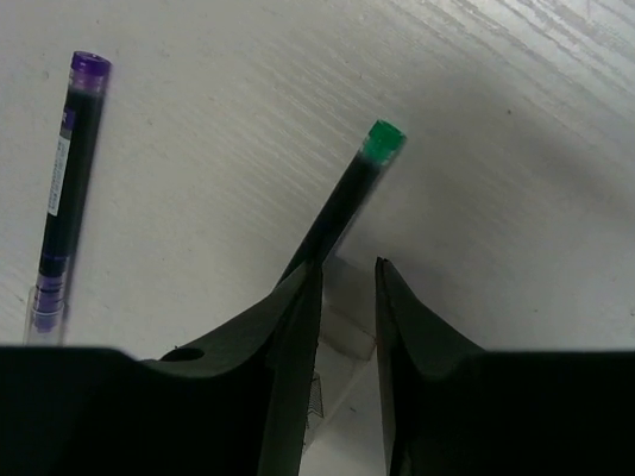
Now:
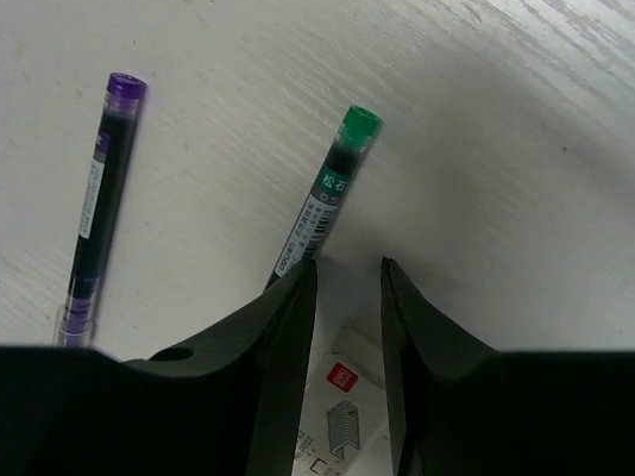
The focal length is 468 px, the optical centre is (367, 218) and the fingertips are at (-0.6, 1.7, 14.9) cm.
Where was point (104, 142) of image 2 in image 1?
[69, 118]
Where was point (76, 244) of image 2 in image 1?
[45, 223]
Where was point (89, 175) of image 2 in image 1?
[56, 153]
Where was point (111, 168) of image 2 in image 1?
[77, 145]
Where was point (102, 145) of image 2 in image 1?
[68, 122]
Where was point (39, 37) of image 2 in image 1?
[6, 19]
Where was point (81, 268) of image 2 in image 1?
[50, 245]
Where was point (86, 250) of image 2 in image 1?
[54, 227]
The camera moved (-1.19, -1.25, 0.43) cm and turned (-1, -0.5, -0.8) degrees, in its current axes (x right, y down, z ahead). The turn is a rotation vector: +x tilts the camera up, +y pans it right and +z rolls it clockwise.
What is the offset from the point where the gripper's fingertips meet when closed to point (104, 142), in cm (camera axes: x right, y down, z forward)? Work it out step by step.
Same point in image 1: (69, 118)
Lens distortion: small
Without the rotation = (69, 118) rotated by (1, 0.5, 0.8) degrees = (75, 106)
Parallax in y = 106 - 142 = -36 px
Pixels from centre = 106 - 218 = -112 px
Depth = (focal length * move down - pixels from centre * move ahead) / parallax = (468 * (-1.25) - (-112) * 0.43) / (-36) = (-585 - (-48.16)) / (-36) = -536.84 / (-36) = 14.9 cm
Right of the camera: about -8.5 cm
Down from the camera: about -2.5 cm
Offset = (right, down, depth) - fingertips = (-8.5, -2.5, 14.9) - (-0.6, 1.7, 14.9) = (-7.9, -4.2, 0.0) cm
Would the fingertips close on that exact spot? no
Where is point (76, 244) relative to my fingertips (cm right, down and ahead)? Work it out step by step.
Same point in image 1: (45, 223)
Lens distortion: small
Without the rotation = (45, 223) rotated by (1, 0.5, 0.8) degrees = (51, 210)
Parallax in y = 210 - 244 = -34 px
Pixels from centre = 210 - 218 = -8 px
Depth = (focal length * move down - pixels from centre * move ahead) / parallax = (468 * (-1.25) - (-8) * 0.43) / (-34) = (-585 - (-3.44)) / (-34) = -581.56 / (-34) = 17.1 cm
Right of the camera: about -10.8 cm
Down from the camera: about 0.9 cm
Offset = (right, down, depth) - fingertips = (-10.8, 0.9, 17.1) - (-0.6, 1.7, 14.9) = (-10.2, -0.8, 2.2) cm
Would the fingertips close on that exact spot? no
